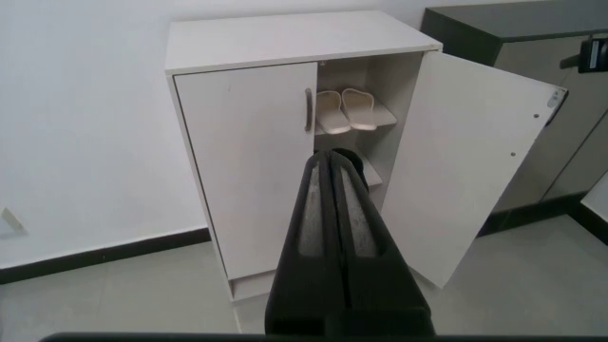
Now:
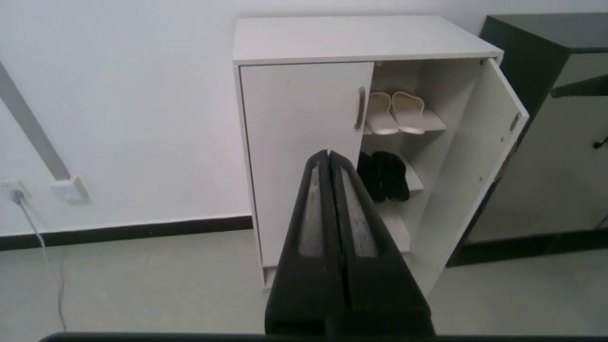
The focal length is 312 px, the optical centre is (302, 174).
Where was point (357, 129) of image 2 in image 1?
[308, 131]
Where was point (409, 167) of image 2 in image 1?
[366, 162]
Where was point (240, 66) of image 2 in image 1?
[174, 76]
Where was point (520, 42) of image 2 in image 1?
[457, 33]
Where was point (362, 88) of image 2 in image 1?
[308, 89]
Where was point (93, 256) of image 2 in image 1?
[37, 291]
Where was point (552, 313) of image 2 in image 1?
[509, 285]
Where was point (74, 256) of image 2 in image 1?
[13, 295]
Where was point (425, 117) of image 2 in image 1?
[376, 112]
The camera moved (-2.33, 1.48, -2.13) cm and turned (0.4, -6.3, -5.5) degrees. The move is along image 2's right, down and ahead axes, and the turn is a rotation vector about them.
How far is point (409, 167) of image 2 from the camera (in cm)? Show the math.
Match in image 1: (366, 162)
Lens distortion: small
Without the rotation = (366, 162) rotated by (-0.4, 6.3, 5.5) degrees = (403, 172)
Shift in x = 403 − 409 = -6 px, too small to triangulate
Depth ≈ 94.3 cm
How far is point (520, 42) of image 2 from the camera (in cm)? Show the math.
Match in image 1: (457, 33)
Lens distortion: small
Without the rotation = (457, 33) rotated by (-0.4, 6.3, 5.5) degrees = (516, 44)
Shift in x = 516 − 520 = -4 px, too small to triangulate
Depth ≈ 68.5 cm
